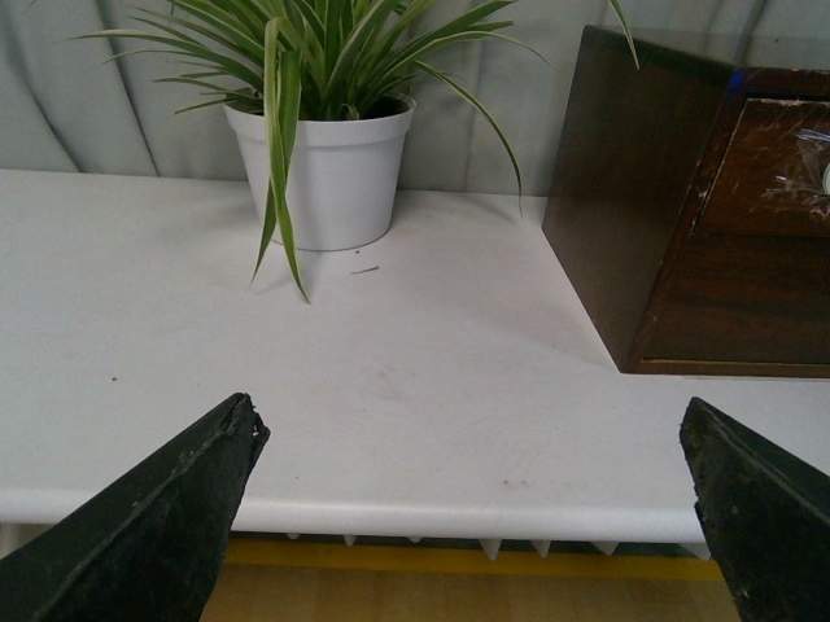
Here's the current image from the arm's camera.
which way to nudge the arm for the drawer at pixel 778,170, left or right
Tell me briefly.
Pretty sure it's right.

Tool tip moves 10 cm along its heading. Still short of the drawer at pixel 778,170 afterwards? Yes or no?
yes

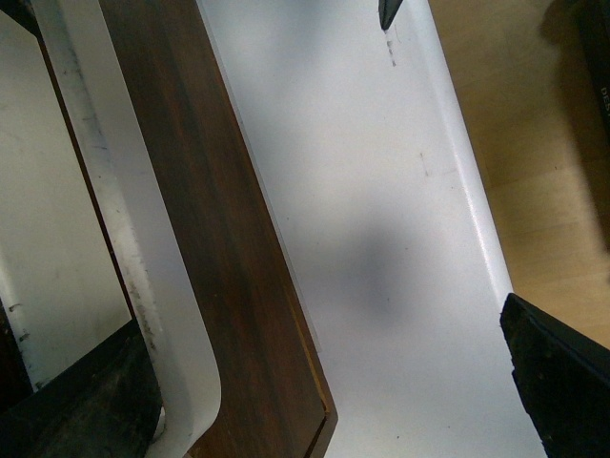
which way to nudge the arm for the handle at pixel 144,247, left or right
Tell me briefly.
Pretty sure it's left.

